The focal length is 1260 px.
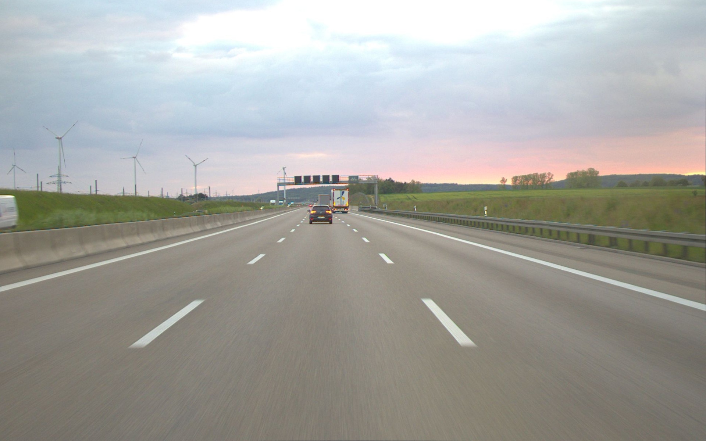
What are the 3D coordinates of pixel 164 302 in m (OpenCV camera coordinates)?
(-2.76, 1.27, 18.63)

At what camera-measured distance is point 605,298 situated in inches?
787

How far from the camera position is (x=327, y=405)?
945 centimetres

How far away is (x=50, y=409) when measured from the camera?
912 centimetres

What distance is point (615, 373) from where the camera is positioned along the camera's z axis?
1128 centimetres

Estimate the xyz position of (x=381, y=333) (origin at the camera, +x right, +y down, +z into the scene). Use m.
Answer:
(0.37, 1.36, 14.73)

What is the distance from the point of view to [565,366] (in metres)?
11.9

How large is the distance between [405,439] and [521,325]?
772 cm

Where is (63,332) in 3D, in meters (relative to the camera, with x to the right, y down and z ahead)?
(-3.31, 1.33, 14.53)

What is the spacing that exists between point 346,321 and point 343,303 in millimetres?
2712

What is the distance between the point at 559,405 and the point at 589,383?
1257mm

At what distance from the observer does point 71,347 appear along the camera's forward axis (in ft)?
42.7

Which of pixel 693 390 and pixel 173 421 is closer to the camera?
pixel 173 421

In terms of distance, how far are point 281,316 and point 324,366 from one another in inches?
201

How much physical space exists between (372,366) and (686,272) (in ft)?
55.6

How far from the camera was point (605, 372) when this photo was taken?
11.5 m

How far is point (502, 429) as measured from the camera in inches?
334

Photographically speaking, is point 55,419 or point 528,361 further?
point 528,361

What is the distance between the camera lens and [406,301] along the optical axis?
19.2 m

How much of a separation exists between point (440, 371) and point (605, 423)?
9.18 ft

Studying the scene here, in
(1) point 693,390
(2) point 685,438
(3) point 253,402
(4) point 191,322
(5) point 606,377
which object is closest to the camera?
(2) point 685,438

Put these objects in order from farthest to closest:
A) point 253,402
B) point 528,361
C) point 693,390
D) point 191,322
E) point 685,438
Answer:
1. point 191,322
2. point 528,361
3. point 693,390
4. point 253,402
5. point 685,438

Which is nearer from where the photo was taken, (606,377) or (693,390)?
(693,390)
